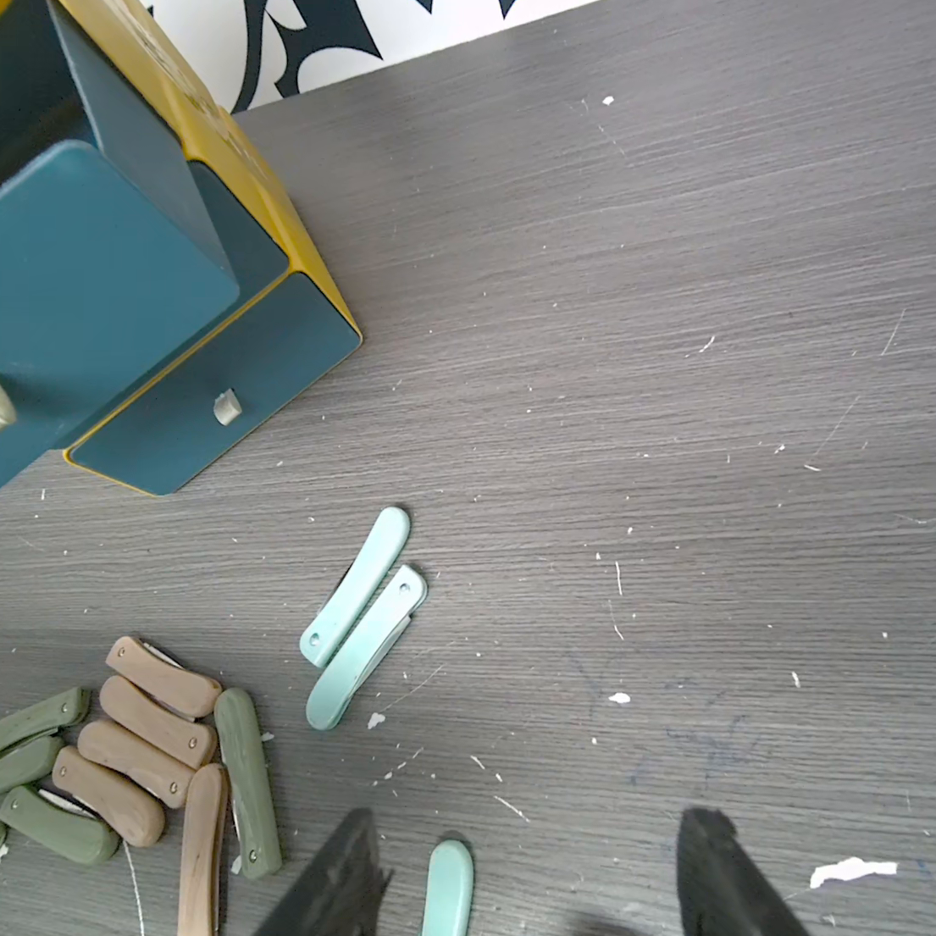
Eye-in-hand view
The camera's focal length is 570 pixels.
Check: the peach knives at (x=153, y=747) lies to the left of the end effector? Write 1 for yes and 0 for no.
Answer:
1
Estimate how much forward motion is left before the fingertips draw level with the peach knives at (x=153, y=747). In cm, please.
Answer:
Still 18.9cm.
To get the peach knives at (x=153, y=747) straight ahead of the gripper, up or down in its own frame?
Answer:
You'd move down.
